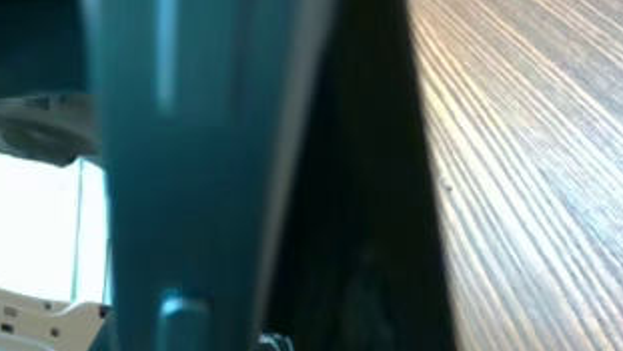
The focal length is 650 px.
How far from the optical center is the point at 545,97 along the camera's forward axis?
0.269 m

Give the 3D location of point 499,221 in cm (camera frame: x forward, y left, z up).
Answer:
(29.5, -7.6, -1.8)

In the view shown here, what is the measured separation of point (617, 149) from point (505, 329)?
9.3 cm

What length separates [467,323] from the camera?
0.317 m

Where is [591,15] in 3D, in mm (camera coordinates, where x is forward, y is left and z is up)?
(247, -96, 57)

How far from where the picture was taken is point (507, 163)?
291 mm

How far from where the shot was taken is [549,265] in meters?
0.267

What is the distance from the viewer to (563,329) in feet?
0.854

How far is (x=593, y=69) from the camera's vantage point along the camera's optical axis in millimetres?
246

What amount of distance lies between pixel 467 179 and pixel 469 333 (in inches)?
2.67

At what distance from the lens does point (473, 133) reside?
0.315 m

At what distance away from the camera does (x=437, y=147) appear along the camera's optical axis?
0.345 meters

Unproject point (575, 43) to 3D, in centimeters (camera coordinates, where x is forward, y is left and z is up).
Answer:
(25.4, -9.3, 4.9)

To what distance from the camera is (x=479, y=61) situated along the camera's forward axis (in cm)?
31.0
